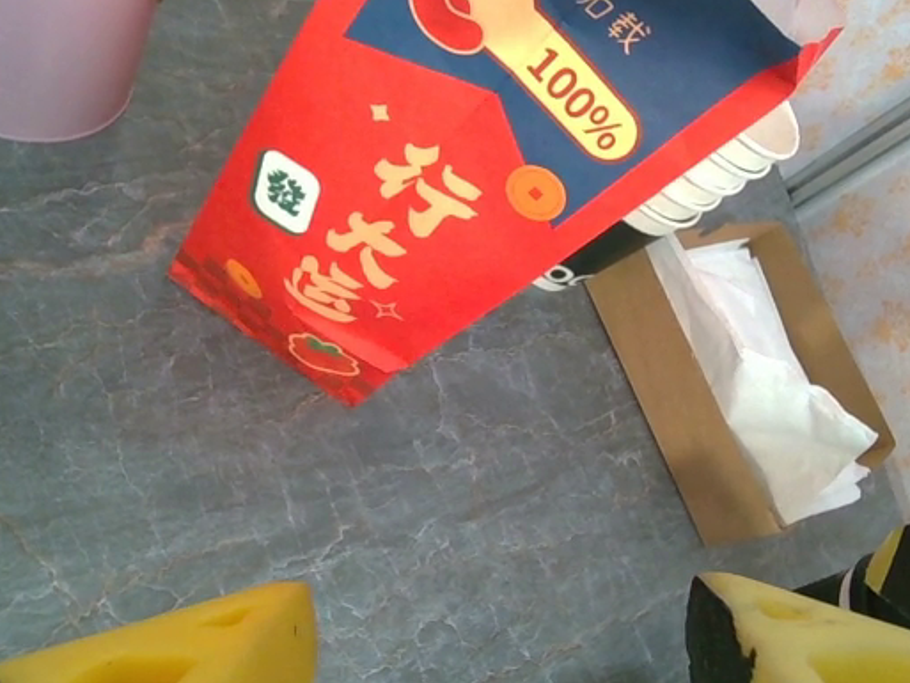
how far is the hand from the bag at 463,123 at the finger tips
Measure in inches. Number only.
6.4

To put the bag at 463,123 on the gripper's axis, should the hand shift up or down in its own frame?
up

